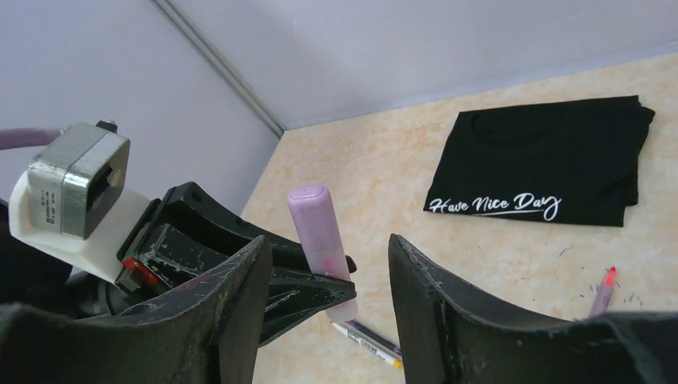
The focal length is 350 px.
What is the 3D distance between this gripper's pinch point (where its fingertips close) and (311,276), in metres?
0.068

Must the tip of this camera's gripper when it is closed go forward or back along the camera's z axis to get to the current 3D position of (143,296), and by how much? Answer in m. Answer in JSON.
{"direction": "forward", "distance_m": 0.034}

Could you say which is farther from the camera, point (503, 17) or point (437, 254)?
point (503, 17)

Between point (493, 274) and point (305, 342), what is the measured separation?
0.995 ft

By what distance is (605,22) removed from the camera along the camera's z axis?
0.515 m

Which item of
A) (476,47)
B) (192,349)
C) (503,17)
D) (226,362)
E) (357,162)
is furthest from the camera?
(357,162)

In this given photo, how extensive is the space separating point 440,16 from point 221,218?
1.845 feet

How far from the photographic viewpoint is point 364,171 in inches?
28.24

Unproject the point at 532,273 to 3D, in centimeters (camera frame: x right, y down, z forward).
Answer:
(24.5, 10.0, 43.6)

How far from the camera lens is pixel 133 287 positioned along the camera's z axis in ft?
0.577

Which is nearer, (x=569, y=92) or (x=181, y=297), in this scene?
(x=181, y=297)

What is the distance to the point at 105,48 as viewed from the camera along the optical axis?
686 millimetres

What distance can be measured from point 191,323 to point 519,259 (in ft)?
1.556

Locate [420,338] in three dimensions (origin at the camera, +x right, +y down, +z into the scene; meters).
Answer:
(0.022, 0.040, 0.095)

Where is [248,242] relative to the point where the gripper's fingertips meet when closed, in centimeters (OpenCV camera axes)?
(-5.4, 1.0, 7.0)

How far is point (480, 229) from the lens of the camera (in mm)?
508

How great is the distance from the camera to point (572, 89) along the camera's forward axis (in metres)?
0.567

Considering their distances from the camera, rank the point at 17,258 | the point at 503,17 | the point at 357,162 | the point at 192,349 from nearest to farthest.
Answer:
the point at 192,349, the point at 17,258, the point at 503,17, the point at 357,162

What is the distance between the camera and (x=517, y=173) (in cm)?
49.6

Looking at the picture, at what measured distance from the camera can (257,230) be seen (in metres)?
0.228

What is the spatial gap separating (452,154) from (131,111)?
0.651 metres

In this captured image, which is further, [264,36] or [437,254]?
[264,36]

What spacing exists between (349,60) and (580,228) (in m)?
0.537

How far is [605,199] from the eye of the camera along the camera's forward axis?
0.418m

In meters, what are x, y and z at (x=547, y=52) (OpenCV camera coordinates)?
(0.350, -0.239, 0.576)

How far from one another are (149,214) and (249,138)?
78.0cm

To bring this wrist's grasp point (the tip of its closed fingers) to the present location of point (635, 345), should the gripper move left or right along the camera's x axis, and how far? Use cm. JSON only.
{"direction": "right", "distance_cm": 3.2}
